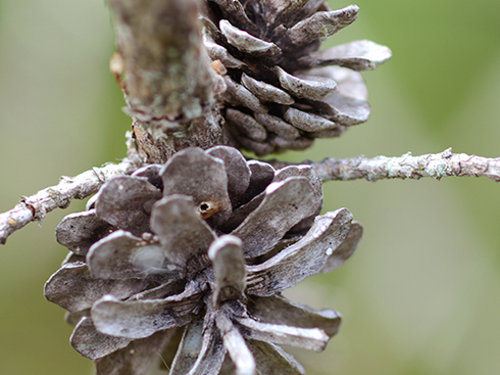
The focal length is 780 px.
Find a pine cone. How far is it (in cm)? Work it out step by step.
Location: (201, 274)
Edge pixels: (68, 319), (357, 224)
Size in pixels = √((357 − 68)² + (319 − 224)²) = 304 px
Actual size ≈ 5.3 cm
Depth = focal length × actual size ÷ size in pixels = 780 × 5.3 ÷ 304 = 13.6 cm
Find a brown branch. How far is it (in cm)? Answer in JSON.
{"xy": [480, 170], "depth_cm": 12.2}
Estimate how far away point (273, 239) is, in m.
0.139
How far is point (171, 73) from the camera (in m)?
0.122
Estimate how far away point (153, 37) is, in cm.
11.5
